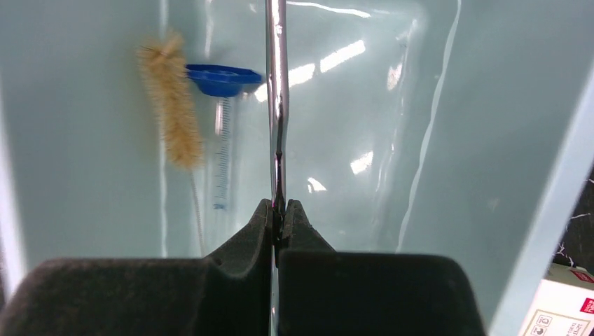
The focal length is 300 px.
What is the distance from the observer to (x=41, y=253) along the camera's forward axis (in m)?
0.136

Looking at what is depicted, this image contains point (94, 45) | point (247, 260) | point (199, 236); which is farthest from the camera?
point (199, 236)

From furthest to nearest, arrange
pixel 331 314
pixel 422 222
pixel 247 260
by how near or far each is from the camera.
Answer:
1. pixel 422 222
2. pixel 247 260
3. pixel 331 314

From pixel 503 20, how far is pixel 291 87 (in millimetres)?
139

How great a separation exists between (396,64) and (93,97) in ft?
0.630

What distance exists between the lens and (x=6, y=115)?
0.368 ft

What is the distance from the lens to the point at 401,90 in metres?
0.225

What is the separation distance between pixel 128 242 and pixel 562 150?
226mm

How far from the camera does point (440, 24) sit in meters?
0.191

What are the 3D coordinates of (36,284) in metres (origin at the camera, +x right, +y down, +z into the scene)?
(-0.027, 0.012, 0.032)

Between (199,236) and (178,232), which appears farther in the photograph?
(199,236)

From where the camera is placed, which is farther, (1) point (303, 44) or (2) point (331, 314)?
(1) point (303, 44)

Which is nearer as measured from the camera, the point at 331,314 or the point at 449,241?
the point at 331,314

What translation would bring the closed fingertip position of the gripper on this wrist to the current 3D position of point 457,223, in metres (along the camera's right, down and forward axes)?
(0.087, 0.009, 0.001)

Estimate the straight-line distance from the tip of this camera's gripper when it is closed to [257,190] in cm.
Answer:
11.5

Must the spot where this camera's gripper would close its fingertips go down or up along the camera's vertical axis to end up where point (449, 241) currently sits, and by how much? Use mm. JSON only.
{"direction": "down", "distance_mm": 19}

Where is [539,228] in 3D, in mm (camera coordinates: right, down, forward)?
(81, 19, 101)

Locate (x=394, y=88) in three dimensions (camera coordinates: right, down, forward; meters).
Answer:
(0.072, -0.062, 0.225)

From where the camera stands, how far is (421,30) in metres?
0.210

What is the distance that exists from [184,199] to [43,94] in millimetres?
137

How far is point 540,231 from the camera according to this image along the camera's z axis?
10.1 centimetres

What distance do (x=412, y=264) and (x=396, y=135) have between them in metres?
0.216

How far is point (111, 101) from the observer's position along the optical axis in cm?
16.0

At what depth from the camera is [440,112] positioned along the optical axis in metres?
0.187

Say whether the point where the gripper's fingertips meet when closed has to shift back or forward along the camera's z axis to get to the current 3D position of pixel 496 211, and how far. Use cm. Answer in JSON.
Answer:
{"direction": "back", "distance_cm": 2.8}

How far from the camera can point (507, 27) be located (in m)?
0.129

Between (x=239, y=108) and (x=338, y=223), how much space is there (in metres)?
0.127
